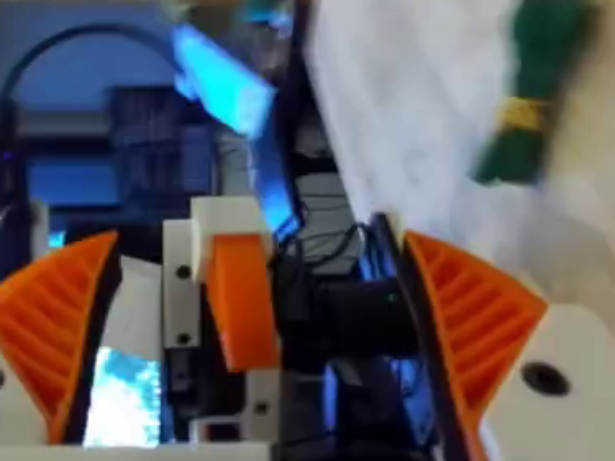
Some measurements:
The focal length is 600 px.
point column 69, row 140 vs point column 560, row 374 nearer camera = point column 560, row 374
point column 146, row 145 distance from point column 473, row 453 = 80.7 in
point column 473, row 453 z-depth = 4.0 in
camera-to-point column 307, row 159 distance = 46.8 in
